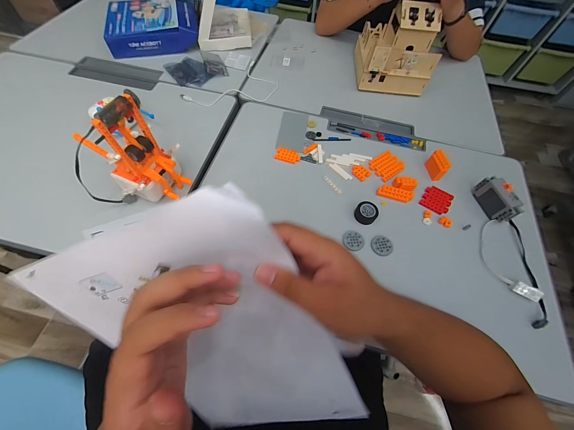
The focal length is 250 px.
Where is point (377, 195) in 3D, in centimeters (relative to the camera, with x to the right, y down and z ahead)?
(19.2, -4.2, 52.6)

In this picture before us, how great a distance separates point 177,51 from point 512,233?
948mm

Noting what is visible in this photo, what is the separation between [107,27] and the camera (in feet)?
2.262

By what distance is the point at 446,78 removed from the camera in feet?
2.859

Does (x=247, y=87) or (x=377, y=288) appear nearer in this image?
(x=377, y=288)

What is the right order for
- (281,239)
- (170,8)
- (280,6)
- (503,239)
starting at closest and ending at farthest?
1. (281,239)
2. (503,239)
3. (170,8)
4. (280,6)

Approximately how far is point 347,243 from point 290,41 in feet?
2.389

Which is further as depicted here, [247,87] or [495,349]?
[247,87]

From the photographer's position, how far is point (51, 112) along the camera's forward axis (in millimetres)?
651

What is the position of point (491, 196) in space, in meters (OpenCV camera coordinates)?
(0.411, -0.037, 0.500)

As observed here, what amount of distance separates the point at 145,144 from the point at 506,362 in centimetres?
59.2

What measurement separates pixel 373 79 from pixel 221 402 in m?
0.770

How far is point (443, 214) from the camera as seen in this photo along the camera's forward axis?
1.657 ft

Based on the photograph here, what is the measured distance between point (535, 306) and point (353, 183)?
37.0 centimetres

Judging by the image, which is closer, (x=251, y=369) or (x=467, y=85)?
(x=251, y=369)

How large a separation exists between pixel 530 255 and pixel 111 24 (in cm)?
114.6

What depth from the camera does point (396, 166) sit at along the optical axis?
0.561 m

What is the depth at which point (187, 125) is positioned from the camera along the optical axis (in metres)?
0.596

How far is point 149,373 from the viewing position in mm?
146

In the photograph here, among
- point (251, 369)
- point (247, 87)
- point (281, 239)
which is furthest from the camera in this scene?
point (247, 87)

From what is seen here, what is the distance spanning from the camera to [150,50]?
27.99 inches

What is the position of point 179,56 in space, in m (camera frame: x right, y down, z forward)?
(-0.310, -0.459, 0.721)

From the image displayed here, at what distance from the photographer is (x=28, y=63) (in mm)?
638
